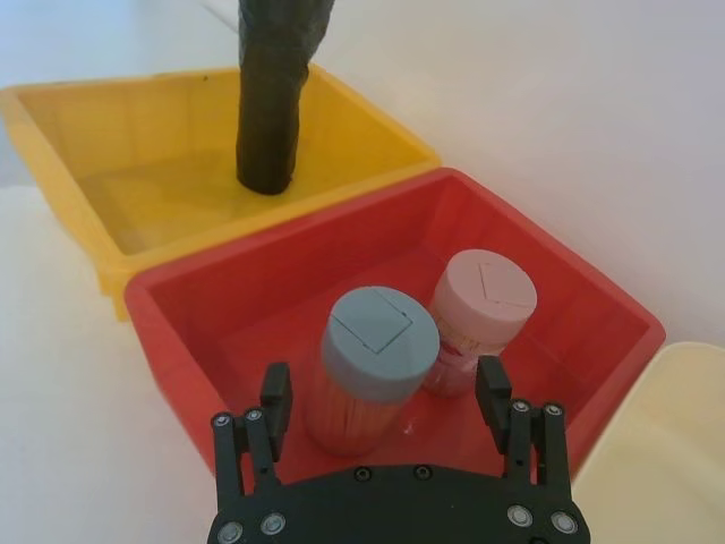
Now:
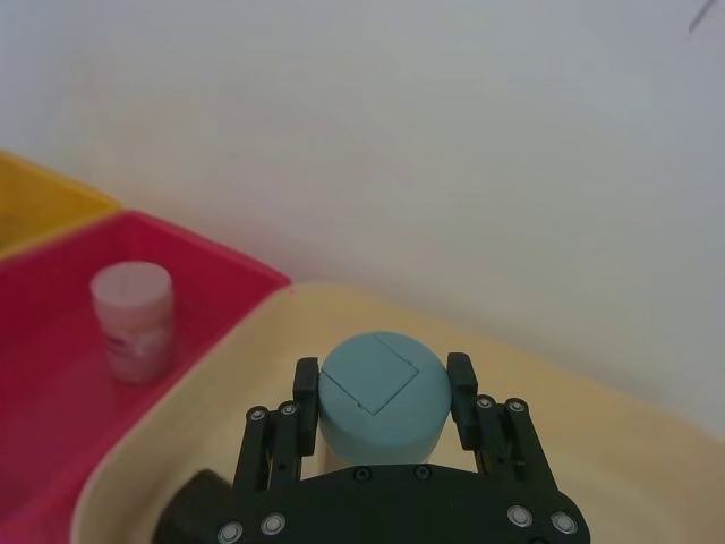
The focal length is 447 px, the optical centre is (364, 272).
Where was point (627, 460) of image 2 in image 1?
out of view
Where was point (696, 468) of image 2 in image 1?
out of view
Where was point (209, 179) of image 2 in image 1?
[520, 126]
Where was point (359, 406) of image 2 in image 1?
moved
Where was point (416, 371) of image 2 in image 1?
moved
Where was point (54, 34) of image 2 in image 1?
out of view
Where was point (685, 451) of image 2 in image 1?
out of view
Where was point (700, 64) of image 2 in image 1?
out of view
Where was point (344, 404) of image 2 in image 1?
moved
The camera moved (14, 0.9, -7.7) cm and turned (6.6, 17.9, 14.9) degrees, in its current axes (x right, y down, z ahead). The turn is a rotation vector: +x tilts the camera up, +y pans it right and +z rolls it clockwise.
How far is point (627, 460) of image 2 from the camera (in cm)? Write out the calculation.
Match in image 1: out of view, so can't triangulate
Depth by eye ≈ 34.2 cm
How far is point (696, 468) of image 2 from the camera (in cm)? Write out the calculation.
Match in image 1: out of view, so can't triangulate
Depth by eye ≈ 32.3 cm
